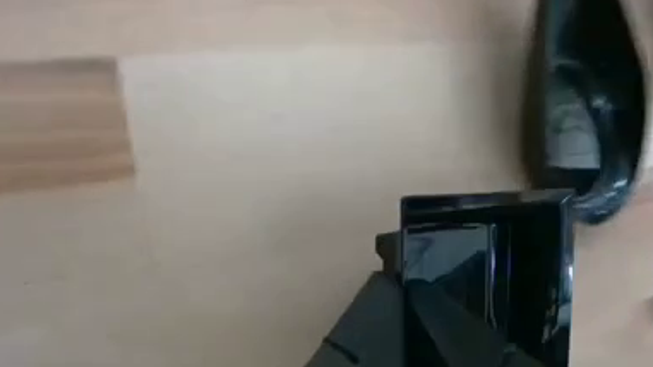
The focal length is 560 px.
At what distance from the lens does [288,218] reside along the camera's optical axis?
120 mm

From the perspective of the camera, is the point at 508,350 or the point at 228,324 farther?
the point at 228,324

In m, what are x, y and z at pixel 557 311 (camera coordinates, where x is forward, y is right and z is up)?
(0.125, 0.054, -0.030)

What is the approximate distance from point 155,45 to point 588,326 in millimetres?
145

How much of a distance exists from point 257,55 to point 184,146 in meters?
0.025

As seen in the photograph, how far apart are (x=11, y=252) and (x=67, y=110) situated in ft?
0.087

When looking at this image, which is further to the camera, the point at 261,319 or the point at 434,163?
the point at 434,163

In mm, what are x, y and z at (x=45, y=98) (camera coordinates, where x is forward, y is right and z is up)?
(100, -49, 15)

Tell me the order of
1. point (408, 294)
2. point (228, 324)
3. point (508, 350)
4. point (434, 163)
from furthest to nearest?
point (434, 163) → point (228, 324) → point (408, 294) → point (508, 350)

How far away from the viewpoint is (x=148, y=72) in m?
0.108

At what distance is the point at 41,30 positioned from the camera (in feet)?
0.327

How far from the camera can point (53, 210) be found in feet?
0.328

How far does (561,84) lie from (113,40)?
105 millimetres

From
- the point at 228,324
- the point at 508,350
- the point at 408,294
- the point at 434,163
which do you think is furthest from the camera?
the point at 434,163

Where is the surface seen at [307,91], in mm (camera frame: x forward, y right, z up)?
(122, -4, 20)

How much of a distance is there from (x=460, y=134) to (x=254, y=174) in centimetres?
5.6

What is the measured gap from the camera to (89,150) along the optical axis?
10.3 cm

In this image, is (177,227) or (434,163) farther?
(434,163)

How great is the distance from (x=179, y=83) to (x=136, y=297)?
0.042 meters

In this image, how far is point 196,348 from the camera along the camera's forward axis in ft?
0.365

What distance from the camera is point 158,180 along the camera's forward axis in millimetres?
108

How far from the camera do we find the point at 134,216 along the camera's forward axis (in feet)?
0.348

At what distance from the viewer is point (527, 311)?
12.4 centimetres
